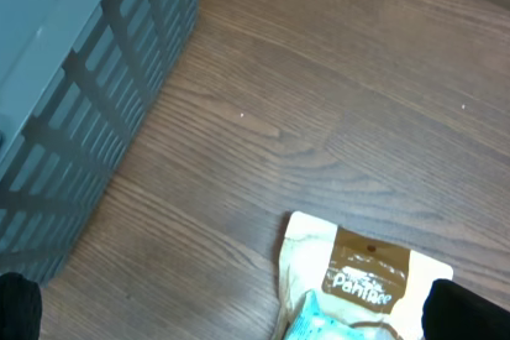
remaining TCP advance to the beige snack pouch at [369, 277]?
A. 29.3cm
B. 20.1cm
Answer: B. 20.1cm
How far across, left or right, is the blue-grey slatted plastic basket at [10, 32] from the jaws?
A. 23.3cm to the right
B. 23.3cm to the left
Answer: B. 23.3cm to the left
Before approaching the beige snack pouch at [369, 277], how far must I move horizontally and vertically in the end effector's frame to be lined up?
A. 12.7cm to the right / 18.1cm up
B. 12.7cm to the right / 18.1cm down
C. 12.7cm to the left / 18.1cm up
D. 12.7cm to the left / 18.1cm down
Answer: B. 12.7cm to the right / 18.1cm down
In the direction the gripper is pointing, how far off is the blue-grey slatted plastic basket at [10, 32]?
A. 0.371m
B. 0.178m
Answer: A. 0.371m
